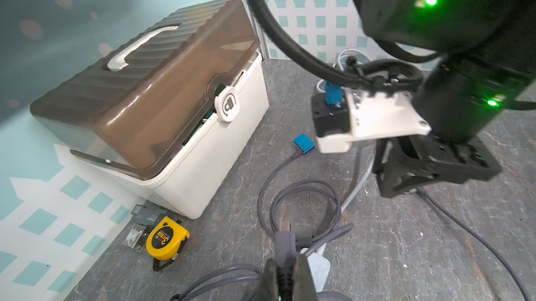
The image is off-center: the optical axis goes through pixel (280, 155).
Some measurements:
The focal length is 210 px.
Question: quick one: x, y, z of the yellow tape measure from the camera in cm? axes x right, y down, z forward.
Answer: (-18.7, 12.7, 34.3)

